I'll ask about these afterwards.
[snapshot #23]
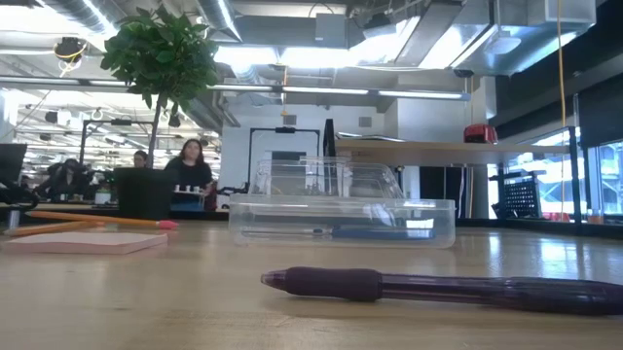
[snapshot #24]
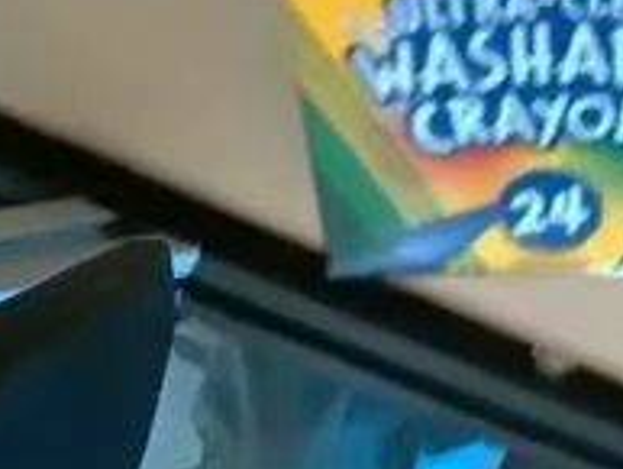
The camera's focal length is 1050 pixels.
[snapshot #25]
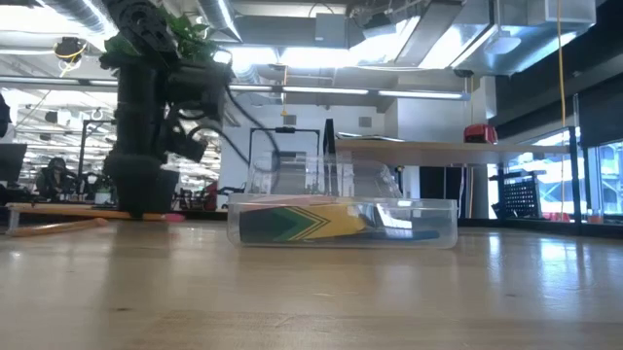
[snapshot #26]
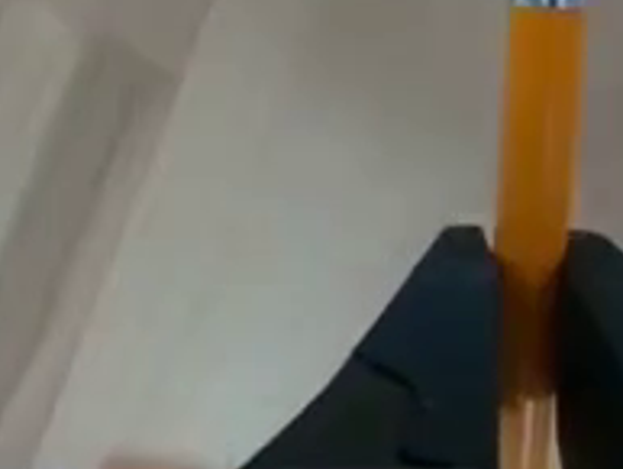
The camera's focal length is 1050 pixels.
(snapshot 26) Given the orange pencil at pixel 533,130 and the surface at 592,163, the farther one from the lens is the surface at 592,163.
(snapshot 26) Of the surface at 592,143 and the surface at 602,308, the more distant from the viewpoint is the surface at 592,143.
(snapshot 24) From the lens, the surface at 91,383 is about 9 cm away.
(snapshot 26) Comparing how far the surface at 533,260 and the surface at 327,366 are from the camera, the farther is the surface at 327,366.
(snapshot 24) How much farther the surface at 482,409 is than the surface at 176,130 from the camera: 3 cm.
